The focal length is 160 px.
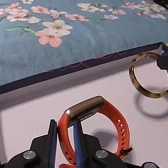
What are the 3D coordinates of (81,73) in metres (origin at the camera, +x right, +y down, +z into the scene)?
(-0.003, -0.015, 0.222)

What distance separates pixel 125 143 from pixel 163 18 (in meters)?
0.747

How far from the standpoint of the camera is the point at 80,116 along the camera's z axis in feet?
0.411

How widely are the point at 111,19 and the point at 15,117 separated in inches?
21.01

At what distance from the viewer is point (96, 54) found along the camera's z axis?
0.408 m

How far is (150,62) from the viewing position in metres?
0.271

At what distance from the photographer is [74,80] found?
0.223 meters

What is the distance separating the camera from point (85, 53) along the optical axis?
40.4 cm

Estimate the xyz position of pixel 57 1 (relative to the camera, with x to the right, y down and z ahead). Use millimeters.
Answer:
(-130, -430, 743)

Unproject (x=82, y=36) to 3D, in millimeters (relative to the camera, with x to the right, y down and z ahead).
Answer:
(-2, -139, 449)

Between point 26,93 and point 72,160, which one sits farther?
point 26,93

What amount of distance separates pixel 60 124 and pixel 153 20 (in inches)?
26.65

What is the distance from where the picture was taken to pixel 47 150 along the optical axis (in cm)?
8.6

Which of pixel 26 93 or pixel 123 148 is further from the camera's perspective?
pixel 26 93

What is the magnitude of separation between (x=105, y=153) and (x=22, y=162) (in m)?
0.044

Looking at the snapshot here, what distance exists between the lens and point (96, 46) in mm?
423

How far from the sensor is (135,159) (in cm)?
15.4

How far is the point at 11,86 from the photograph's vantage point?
185mm

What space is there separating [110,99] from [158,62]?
0.266 ft

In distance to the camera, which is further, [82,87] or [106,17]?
[106,17]

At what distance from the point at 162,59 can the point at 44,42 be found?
0.301m

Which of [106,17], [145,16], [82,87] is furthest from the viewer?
[145,16]

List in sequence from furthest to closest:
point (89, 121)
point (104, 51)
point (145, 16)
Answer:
point (145, 16)
point (104, 51)
point (89, 121)
